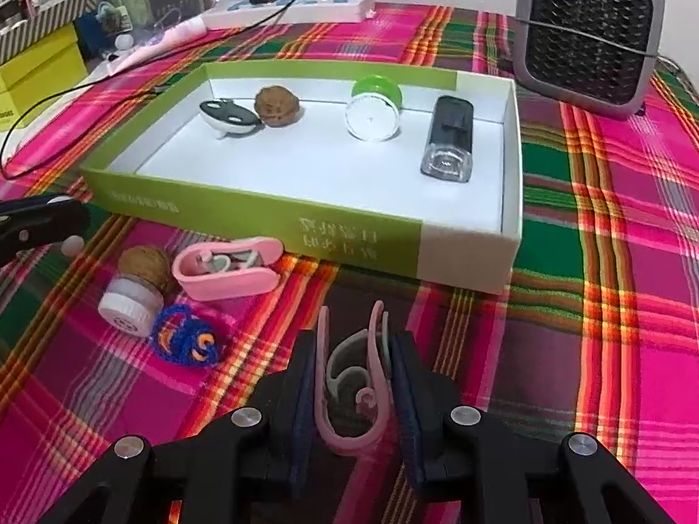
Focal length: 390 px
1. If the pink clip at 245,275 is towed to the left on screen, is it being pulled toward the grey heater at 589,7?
no
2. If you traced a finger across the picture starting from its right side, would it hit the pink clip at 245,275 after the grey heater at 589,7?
yes
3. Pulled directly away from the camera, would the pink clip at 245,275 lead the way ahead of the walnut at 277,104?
no
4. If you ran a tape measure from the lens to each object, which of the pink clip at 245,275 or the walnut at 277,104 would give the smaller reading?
the pink clip
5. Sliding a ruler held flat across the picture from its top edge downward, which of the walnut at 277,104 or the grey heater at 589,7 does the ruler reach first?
the grey heater
